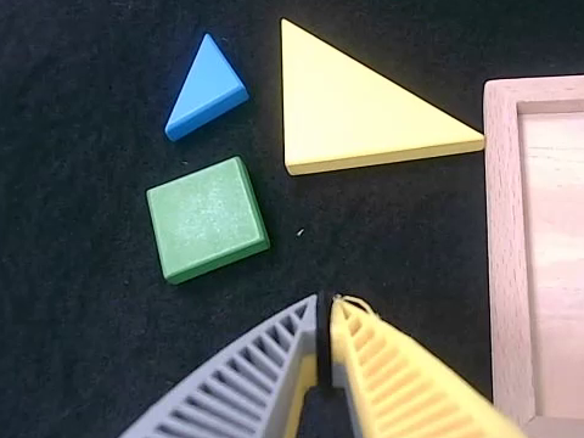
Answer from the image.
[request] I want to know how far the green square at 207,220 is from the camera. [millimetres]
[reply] ~185 millimetres
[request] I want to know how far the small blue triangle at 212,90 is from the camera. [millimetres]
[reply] ~207 millimetres
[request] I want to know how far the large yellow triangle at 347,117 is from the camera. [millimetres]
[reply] ~197 millimetres
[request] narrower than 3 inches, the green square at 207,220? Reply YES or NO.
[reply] YES
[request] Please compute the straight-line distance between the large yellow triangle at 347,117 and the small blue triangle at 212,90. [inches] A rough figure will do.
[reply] ~2 inches
